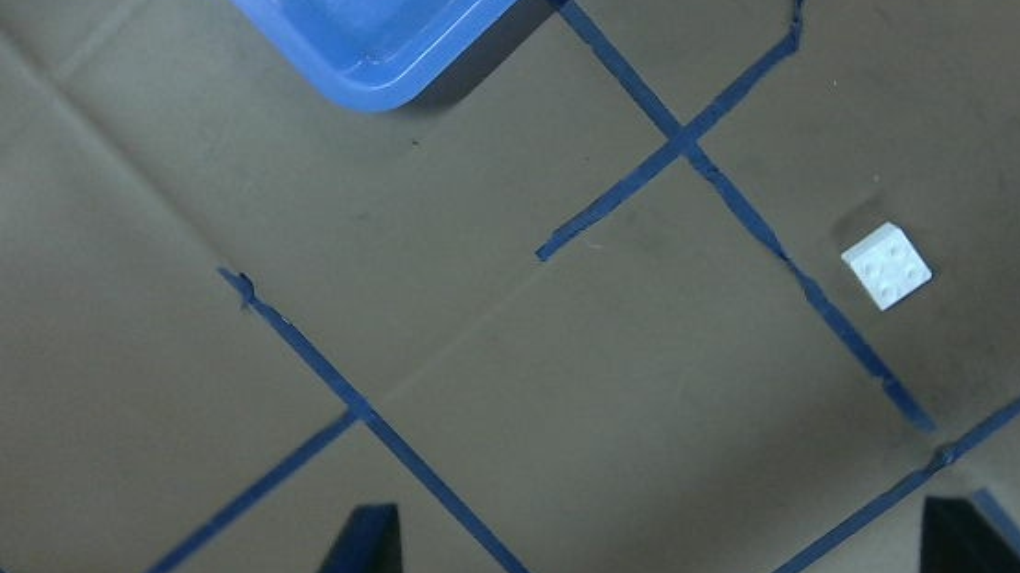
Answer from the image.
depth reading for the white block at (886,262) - 17.6 inches
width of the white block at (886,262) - 1.3 inches
